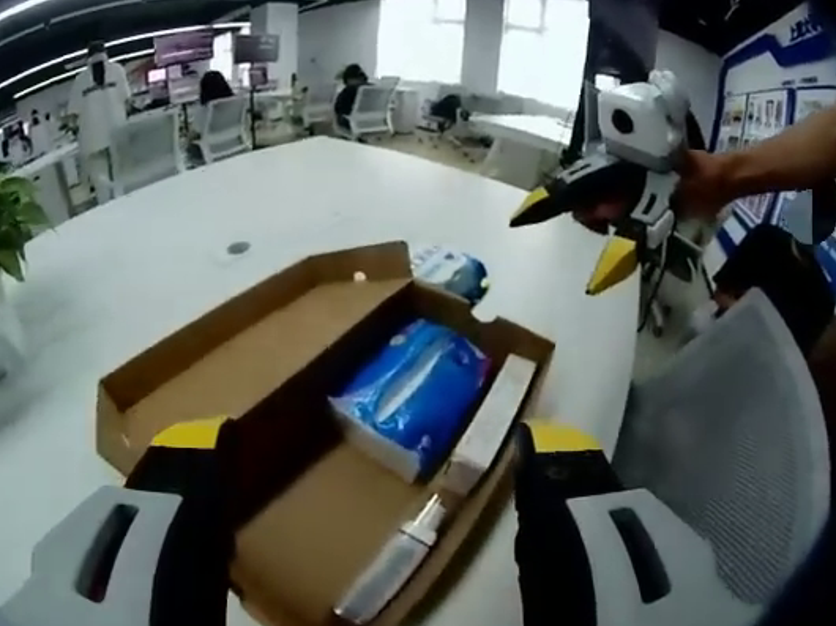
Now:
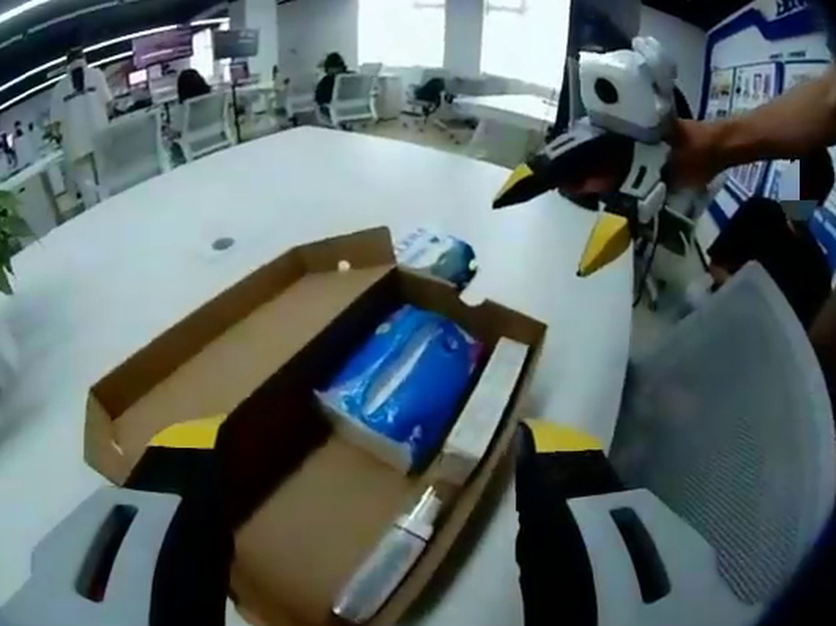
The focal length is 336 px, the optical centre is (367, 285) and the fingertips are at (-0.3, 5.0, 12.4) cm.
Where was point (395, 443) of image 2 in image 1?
[404, 450]
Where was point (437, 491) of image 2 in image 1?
[442, 499]
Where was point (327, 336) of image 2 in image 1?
[341, 345]
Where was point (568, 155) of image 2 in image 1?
[583, 180]
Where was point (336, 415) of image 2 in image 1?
[349, 421]
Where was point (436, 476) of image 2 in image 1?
[441, 485]
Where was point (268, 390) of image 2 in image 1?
[281, 394]
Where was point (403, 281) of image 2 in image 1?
[418, 295]
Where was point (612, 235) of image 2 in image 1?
[621, 258]
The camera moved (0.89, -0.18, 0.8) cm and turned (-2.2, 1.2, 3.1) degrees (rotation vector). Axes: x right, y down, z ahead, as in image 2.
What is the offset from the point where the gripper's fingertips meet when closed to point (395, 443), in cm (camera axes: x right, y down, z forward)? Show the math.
Same point in image 1: (404, 450)
Lens distortion: too large to triangulate
Estimated depth ≈ 22.1 cm
Right of the camera ≈ 2.0 cm
Down from the camera ≈ 11.3 cm
Offset = (right, down, depth) - fingertips = (2.0, 11.3, 22.1) - (-0.3, 5.0, 12.4) = (2.3, 6.3, 9.7) cm
Between the fingers? no
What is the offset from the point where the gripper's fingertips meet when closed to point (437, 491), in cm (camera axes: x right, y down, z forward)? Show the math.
Same point in image 1: (442, 499)
Lens distortion: too large to triangulate
Estimated depth ≈ 21.7 cm
Right of the camera ≈ 5.4 cm
Down from the camera ≈ 15.8 cm
Offset = (right, down, depth) - fingertips = (5.4, 15.8, 21.7) - (-0.3, 5.0, 12.4) = (5.7, 10.8, 9.3) cm
Between the fingers? no
